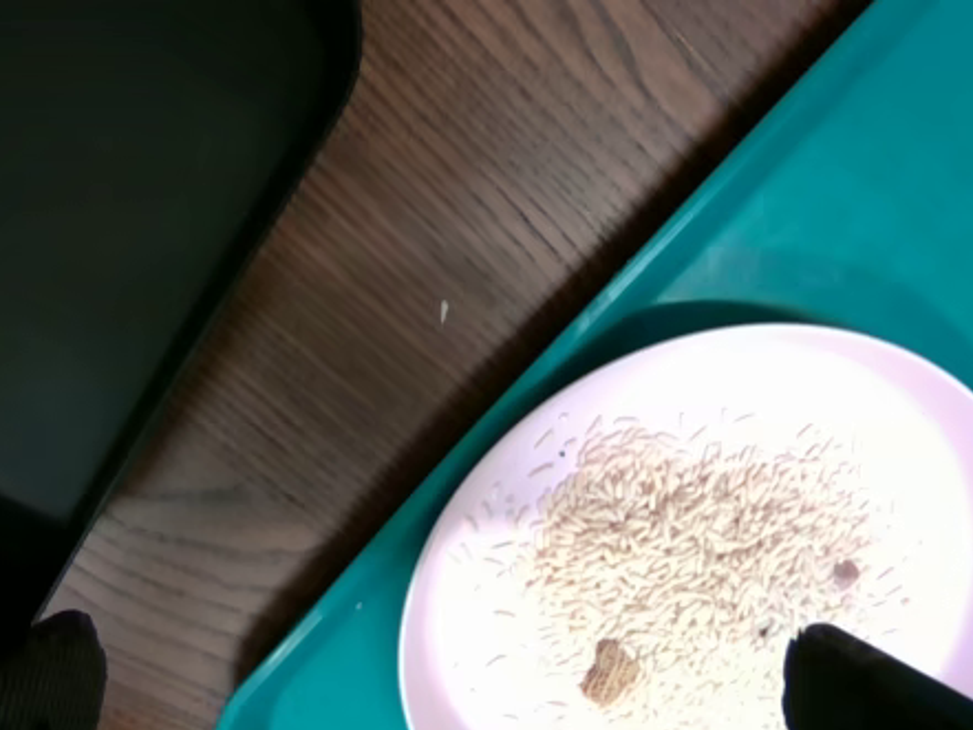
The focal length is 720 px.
How far is the bowl located at 790,373 from the end of the gripper fingers, in centimeters? Digits only. -> 14.1
